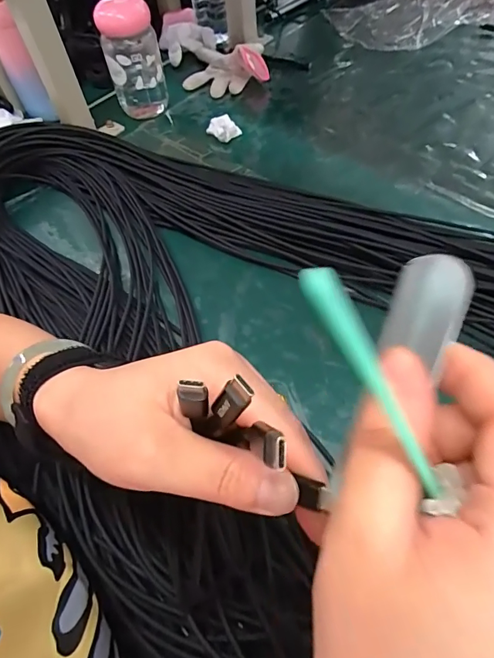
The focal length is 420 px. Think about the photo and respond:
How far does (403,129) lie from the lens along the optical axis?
0.56 m

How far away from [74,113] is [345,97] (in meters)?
0.39

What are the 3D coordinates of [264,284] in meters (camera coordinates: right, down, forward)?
(0.018, -0.046, 0.427)

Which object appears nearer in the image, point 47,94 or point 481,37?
point 47,94

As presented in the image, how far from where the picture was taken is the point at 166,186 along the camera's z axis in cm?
49.3

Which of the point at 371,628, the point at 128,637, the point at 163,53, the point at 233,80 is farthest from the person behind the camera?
the point at 163,53

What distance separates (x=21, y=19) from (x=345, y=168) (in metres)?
0.41

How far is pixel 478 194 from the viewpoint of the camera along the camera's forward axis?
488 millimetres

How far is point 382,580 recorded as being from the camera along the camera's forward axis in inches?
3.90

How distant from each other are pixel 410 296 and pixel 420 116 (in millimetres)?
560

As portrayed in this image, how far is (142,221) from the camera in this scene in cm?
48.3

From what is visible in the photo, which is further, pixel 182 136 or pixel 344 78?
pixel 344 78

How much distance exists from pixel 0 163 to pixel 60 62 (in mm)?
147

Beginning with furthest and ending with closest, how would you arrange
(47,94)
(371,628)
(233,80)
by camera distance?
(233,80) → (47,94) → (371,628)

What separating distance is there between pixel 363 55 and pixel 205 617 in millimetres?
770

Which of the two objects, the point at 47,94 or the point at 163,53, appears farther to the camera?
the point at 163,53

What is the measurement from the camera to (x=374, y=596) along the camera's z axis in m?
0.10

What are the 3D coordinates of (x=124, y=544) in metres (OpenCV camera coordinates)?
(-0.082, 0.144, 0.281)

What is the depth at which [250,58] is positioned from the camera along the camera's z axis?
2.042 ft

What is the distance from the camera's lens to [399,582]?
97 millimetres

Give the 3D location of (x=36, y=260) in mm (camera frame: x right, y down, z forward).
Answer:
(-222, -72, 443)

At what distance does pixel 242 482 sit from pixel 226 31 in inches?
32.28

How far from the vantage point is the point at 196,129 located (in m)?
0.60
